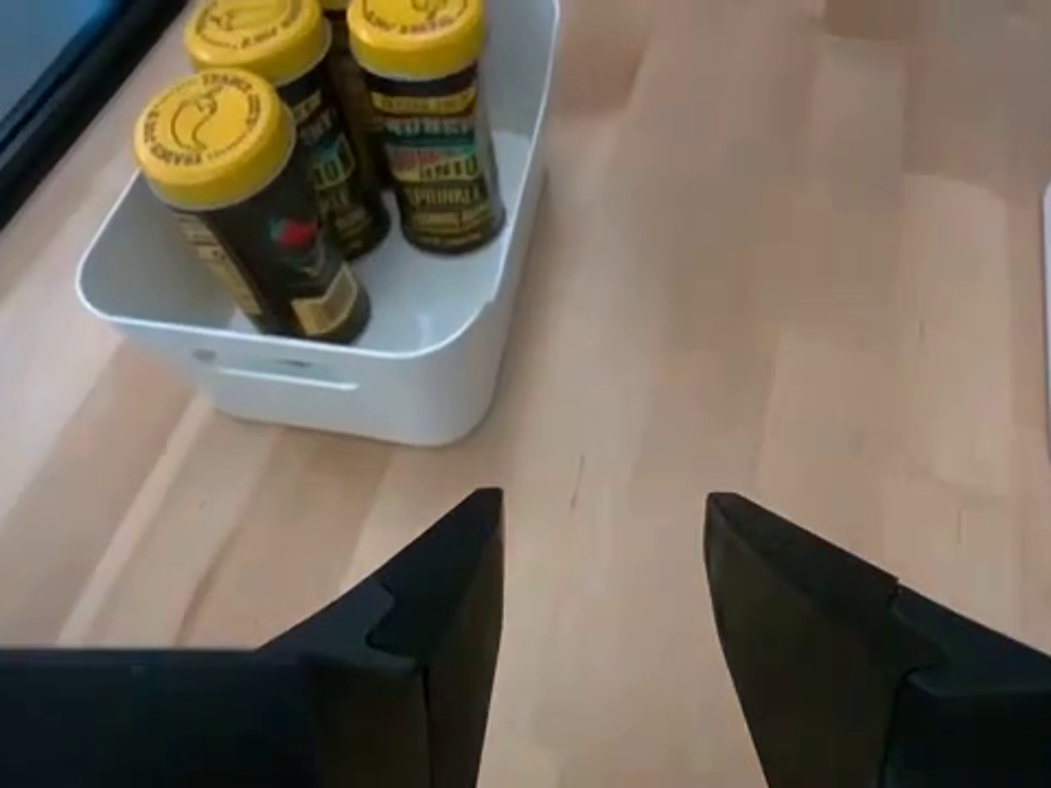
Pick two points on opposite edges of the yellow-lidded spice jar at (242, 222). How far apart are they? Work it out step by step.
True size ≈ 4.5 cm
Edges: (194, 246), (312, 188)
Size in the image = √((312 − 194)² + (246 − 188)²) = 131 px
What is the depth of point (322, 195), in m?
0.292
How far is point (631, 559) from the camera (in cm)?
26.0
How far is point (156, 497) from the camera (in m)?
0.282
